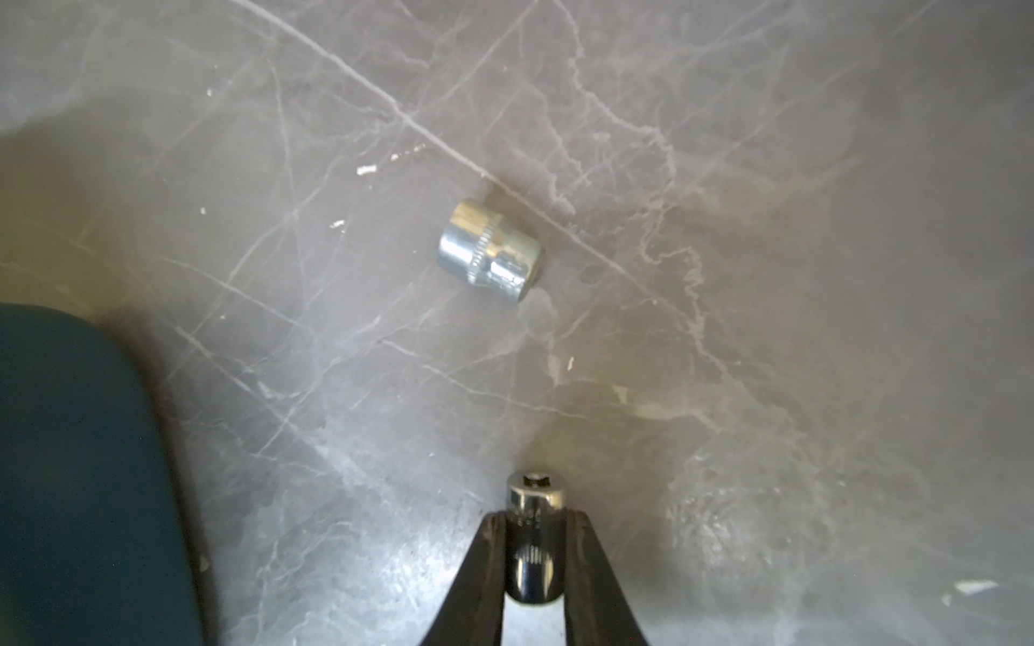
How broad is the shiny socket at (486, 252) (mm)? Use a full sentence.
The shiny socket at (486, 252) has a width of 17 millimeters.
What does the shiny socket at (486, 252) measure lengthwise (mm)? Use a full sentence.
The real-world length of the shiny socket at (486, 252) comes to approximately 24 millimeters.
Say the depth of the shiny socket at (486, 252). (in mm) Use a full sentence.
From the look of it, the shiny socket at (486, 252) is 88 millimeters from the camera.
